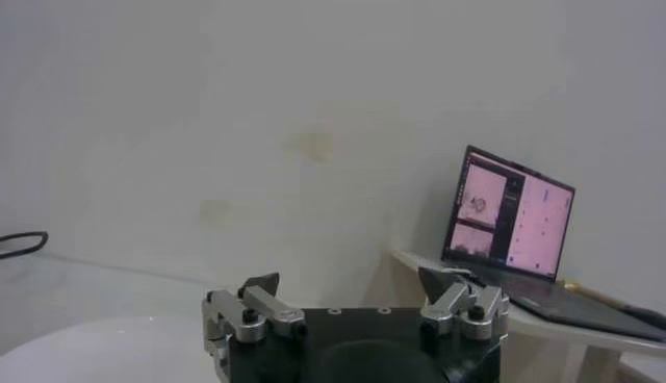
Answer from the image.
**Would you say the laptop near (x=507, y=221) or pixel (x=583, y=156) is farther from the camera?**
pixel (x=583, y=156)

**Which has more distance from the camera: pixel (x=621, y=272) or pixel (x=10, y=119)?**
pixel (x=621, y=272)

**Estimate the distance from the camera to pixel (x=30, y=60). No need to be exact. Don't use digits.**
five hundred seventy millimetres

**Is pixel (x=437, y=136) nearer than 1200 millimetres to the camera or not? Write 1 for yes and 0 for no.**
1

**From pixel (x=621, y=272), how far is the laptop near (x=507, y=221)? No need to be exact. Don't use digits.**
five hundred sixteen millimetres

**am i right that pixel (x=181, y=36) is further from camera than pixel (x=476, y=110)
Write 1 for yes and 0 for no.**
0

